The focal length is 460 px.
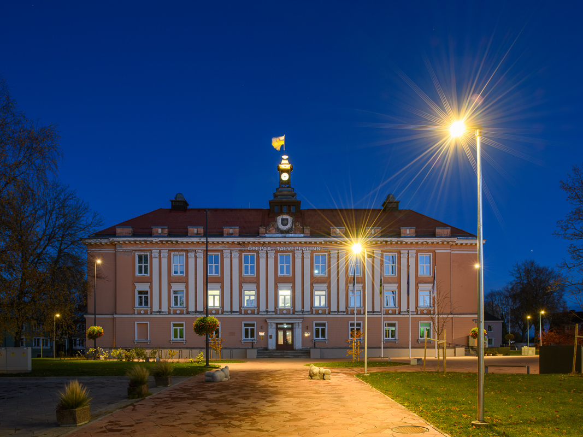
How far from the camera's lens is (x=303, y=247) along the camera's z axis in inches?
1949

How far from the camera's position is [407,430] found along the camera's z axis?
10760mm

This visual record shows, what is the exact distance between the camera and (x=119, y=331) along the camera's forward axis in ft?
158

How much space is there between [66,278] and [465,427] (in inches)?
1071

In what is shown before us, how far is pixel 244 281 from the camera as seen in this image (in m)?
49.2

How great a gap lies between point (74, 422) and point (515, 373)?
2082 centimetres

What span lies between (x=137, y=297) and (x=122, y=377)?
2731 centimetres

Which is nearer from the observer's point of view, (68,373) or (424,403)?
(424,403)

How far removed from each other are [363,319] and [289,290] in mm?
8300

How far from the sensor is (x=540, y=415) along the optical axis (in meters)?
12.0

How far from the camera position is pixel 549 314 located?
67465 mm

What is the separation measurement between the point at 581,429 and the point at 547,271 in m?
73.0

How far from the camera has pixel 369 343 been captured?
47.7m

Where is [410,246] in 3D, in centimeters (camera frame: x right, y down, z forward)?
(1287, 299, 4925)

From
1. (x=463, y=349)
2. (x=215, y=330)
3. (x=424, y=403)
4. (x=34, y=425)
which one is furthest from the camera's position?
(x=463, y=349)

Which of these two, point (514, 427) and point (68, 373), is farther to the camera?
point (68, 373)

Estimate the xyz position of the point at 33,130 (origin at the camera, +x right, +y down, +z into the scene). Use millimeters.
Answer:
(-11450, -3882, 20606)

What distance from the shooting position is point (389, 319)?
47997mm

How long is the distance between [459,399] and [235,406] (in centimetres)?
730

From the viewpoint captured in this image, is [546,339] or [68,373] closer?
[68,373]

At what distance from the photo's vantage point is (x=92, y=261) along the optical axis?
48.7 m

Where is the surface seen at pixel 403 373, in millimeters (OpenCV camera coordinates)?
(6042, 8354, 24587)

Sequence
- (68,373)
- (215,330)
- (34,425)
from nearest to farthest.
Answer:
(34,425) < (68,373) < (215,330)
